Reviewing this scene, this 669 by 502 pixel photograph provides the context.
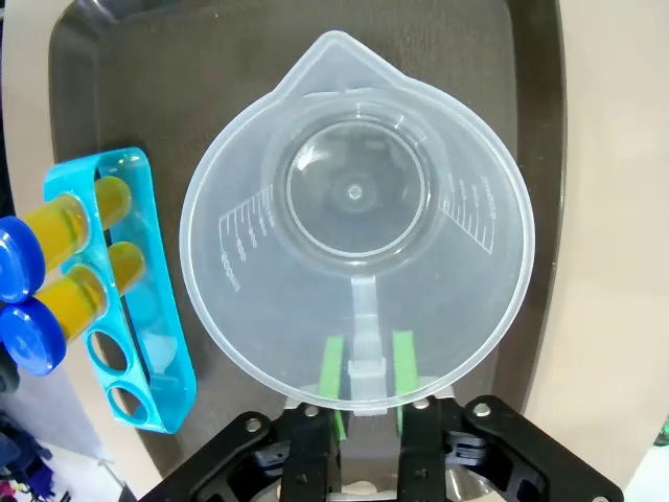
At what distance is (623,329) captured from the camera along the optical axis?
0.753 ft

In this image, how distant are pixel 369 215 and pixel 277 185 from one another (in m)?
0.049

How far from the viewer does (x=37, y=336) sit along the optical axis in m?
0.116

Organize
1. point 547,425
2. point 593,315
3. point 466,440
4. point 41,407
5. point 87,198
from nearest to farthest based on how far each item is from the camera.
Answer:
point 466,440 → point 87,198 → point 593,315 → point 547,425 → point 41,407

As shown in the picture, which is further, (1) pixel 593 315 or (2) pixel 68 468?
(2) pixel 68 468

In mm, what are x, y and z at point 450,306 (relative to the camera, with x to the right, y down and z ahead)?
(39, 17, 125)

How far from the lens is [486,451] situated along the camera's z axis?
0.285ft

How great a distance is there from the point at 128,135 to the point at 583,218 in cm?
28.6

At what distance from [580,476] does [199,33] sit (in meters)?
0.246

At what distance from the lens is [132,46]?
179 millimetres

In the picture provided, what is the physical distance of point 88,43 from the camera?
6.81 inches

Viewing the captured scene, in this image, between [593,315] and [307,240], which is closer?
[307,240]

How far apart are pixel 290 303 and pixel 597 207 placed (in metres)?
0.199

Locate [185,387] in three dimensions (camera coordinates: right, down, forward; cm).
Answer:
(-10.3, 8.8, 23.4)

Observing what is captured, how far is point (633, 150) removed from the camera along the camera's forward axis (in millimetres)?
185

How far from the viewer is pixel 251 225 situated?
0.472 ft

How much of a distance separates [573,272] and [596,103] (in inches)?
4.34

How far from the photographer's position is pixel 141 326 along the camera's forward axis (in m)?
0.223

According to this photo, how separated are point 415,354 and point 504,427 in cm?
3.9

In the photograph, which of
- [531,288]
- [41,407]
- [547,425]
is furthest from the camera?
[41,407]

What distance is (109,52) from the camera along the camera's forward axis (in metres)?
0.180

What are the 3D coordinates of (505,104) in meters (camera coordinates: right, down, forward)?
(0.092, -0.083, 0.181)
